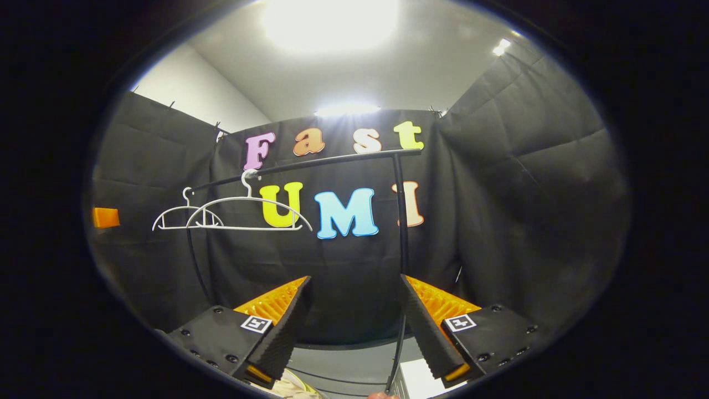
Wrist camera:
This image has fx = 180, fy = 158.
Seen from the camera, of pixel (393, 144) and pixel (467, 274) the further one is pixel (393, 144).
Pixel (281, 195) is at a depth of 103.1 centimetres.
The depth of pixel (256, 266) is 91.5 centimetres.
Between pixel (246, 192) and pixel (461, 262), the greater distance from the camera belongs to pixel (246, 192).
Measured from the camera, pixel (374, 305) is 94.7 centimetres away.
